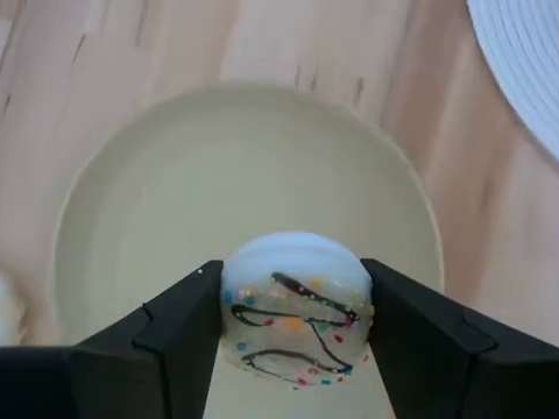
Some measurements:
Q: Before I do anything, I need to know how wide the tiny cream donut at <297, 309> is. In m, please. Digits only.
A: 0.037
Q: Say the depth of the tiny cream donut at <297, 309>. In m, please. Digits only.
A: 0.087
